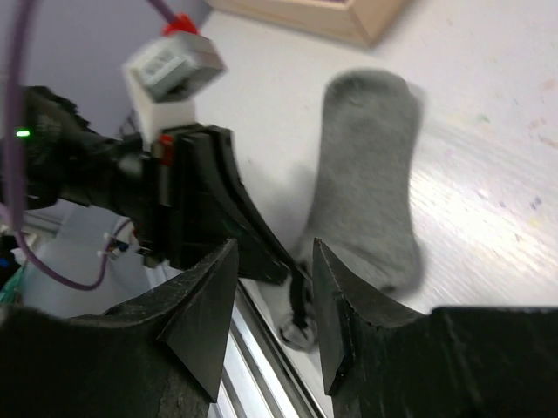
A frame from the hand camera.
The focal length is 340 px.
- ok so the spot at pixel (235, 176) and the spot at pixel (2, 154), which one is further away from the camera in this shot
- the spot at pixel (235, 176)
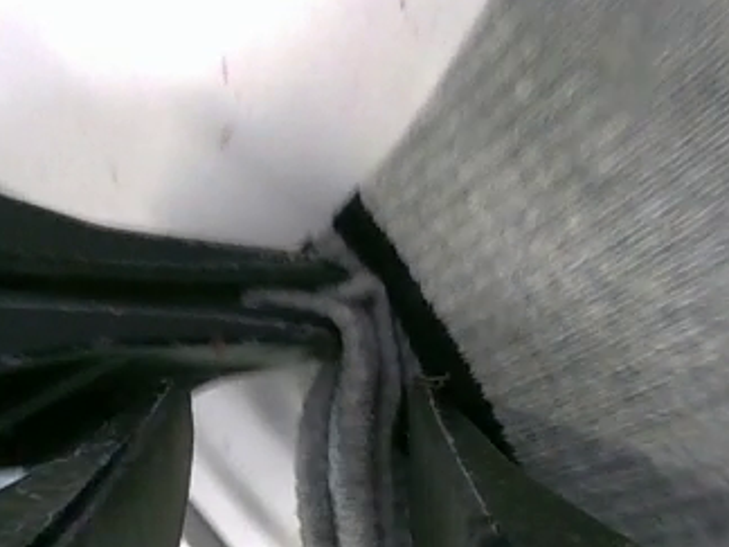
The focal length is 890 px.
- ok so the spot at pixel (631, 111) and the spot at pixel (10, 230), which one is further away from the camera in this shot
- the spot at pixel (10, 230)
